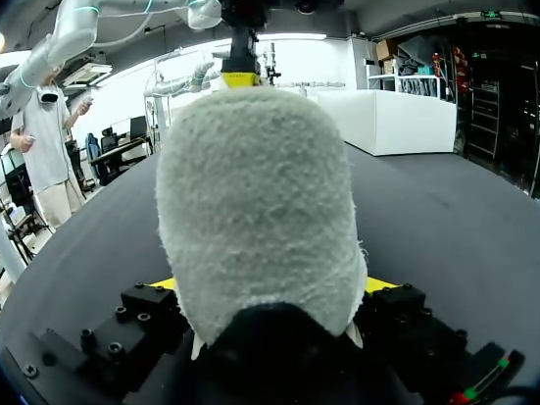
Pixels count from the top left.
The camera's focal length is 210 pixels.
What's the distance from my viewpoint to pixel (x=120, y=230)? Approx. 8.9 in
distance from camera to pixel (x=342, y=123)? Approx. 20.0 in
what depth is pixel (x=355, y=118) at Approx. 16.9 in
